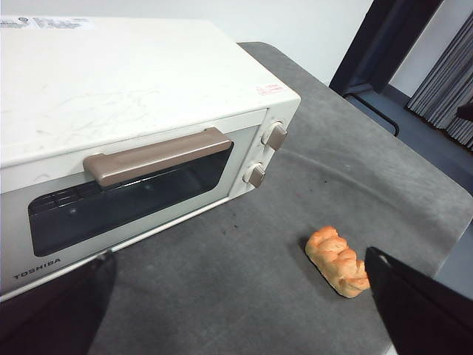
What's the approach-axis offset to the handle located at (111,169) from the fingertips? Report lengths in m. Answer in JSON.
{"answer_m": 0.137}
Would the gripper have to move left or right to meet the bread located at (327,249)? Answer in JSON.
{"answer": "right"}
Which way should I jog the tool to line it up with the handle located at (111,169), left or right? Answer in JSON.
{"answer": "left"}
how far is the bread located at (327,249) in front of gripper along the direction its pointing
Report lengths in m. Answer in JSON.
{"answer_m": 0.316}
